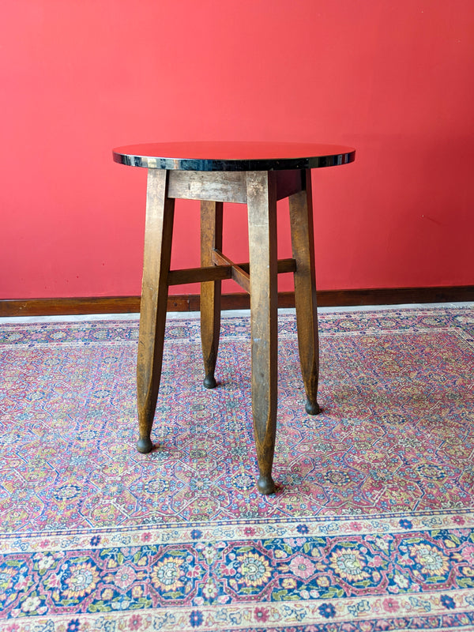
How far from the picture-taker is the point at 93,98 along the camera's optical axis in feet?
9.77

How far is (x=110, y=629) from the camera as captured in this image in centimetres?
134

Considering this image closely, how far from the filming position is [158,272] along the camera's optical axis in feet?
5.98

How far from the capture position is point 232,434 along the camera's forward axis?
216 cm

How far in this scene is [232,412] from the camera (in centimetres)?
231

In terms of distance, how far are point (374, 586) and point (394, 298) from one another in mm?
2286

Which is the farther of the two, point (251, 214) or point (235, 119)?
point (235, 119)

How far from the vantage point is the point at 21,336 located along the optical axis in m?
3.06

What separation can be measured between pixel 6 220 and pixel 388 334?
7.64ft

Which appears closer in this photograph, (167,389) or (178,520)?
(178,520)

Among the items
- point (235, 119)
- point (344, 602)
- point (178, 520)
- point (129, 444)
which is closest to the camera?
point (344, 602)

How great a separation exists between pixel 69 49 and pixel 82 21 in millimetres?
158

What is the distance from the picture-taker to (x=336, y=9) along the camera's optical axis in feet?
9.55

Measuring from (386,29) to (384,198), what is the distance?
924 mm

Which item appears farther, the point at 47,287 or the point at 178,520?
the point at 47,287

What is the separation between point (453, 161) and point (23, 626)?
10.4ft

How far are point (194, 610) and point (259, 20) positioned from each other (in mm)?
2811

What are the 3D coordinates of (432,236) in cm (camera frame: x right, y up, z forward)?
(124, 50, 339)

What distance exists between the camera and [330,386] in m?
2.52

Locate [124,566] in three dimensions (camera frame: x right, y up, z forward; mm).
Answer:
(-319, -711, 1520)

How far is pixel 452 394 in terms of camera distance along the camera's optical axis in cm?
245

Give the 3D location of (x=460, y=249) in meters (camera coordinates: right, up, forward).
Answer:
(1.44, 0.43, 3.45)

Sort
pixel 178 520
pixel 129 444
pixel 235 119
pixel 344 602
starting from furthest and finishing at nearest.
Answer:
1. pixel 235 119
2. pixel 129 444
3. pixel 178 520
4. pixel 344 602
